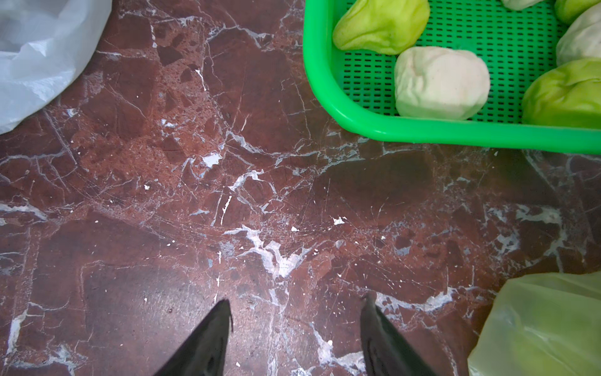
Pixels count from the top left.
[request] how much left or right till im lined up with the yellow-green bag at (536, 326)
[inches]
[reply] Approximately 8.4 in to the right.
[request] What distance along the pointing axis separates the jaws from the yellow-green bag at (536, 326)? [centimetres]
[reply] About 5.5 cm, forward only.
